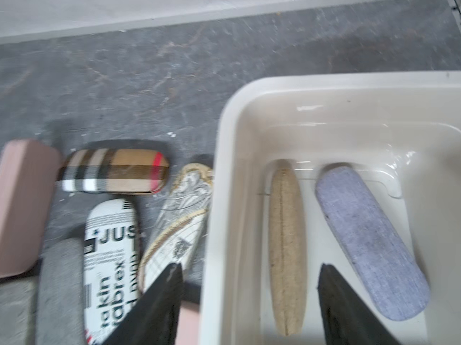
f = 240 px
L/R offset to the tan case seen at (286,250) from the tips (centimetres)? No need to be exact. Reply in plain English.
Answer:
Compared with the fingertips, the tan case seen at (286,250) sits off to the side by 3 centimetres to the right.
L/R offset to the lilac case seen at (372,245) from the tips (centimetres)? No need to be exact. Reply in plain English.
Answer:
Compared with the fingertips, the lilac case seen at (372,245) sits off to the side by 12 centimetres to the right.
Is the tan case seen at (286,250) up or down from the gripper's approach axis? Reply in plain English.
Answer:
To aim directly at the tan case seen at (286,250), the end effector must shift, in its own frame, down.
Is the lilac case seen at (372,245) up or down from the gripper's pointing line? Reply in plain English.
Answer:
For pointing at the lilac case seen at (372,245), the required vertical shift in the gripper's own frame is down.
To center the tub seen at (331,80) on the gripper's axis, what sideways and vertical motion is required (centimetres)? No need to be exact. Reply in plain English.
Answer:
The alignment correction needed for the tub seen at (331,80) in gripper coordinates is 6 centimetres to the right and 4 centimetres up.
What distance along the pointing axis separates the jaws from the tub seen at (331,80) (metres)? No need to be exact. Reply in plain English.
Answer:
In the gripper's forward direction, the gap from the tips to the tub seen at (331,80) measures 0.12 metres.
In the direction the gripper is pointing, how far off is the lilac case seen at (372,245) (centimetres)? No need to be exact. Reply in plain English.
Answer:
The axial distance from the jaws to the lilac case seen at (372,245) is 12 centimetres.
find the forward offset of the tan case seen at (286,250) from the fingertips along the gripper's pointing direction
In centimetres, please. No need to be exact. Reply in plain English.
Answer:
Measured along the approach axis, the fingertips are short of the tan case seen at (286,250) by 11 centimetres.
